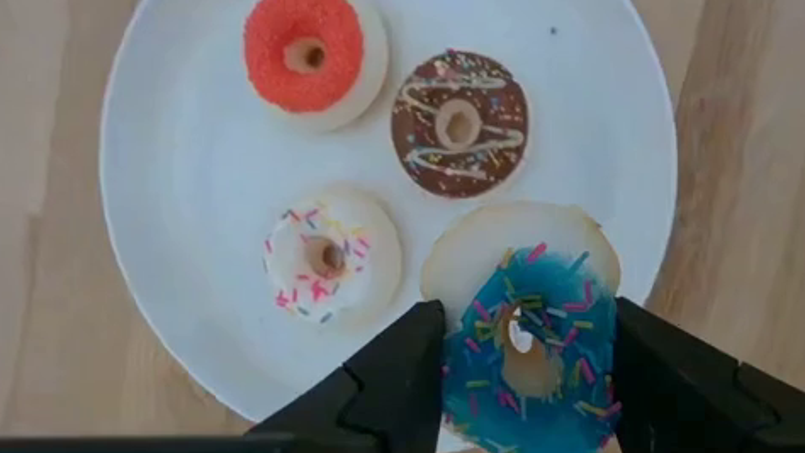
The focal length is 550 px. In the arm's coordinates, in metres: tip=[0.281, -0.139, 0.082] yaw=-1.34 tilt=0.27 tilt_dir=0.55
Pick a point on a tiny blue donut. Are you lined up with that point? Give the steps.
Tiny blue donut: at (529, 353)
Spot straight below the gripper: (515, 311)
Gap right in the image ≈ 0.002 m
Gap up in the image ≈ -0.004 m
Image right, in the arm's axes = (cos(yaw), sin(yaw)) = (cos(-1.34), sin(-1.34)) = (0.229, -0.973)
Image up, in the arm's axes = (-sin(yaw), cos(yaw)) = (0.973, 0.229)
Move = gap right × image right + gap up × image up = 0.002 × (0.229, -0.973) + (-0.004) × (0.973, 0.229) = (-0.003, -0.003) m
Target = tip + move = (0.281, -0.139) + (-0.003, -0.003) = (0.278, -0.142) m
Length of the move = √((-0.003)² + (-0.003)²) = 0.004 m
Lined up (within 0.02 m)? 0.004 < 0.02, so yes
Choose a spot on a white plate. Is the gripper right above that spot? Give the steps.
White plate: at (191, 160)
Spot straight below the gripper: (515, 311)
Gap right in the image ≈ -0.121 m
Gap up in the image ≈ 0.031 m
Image right, in the arm's axes = (cos(yaw), sin(yaw)) = (cos(-1.34), sin(-1.34)) = (0.229, -0.973)
Image up, in the arm's axes = (-sin(yaw), cos(yaw)) = (0.973, 0.229)
Move = gap right × image right + gap up × image up = -0.121 × (0.229, -0.973) + 0.031 × (0.973, 0.229) = (0.002, 0.125) m
Target = tip + move = (0.281, -0.139) + (0.002, 0.125) = (0.283, -0.014) m
Length of the move = √(0.002² + 0.125²) = 0.125 m
Lined up (within 0.02 m)? 0.125 ≥ 0.02, so no
